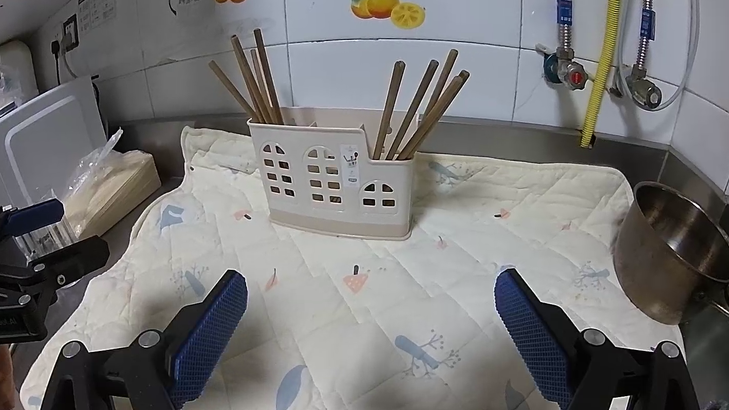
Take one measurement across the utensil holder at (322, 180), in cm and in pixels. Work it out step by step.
Physical size ~ 15.4 cm
Opposite edges: (328, 233), (332, 108)
Size in the image = sqrt((332 - 328)**2 + (233 - 108)**2) = 125 px
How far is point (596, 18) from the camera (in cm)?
30.6
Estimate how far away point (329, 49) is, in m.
0.417
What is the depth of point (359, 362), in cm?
23.8
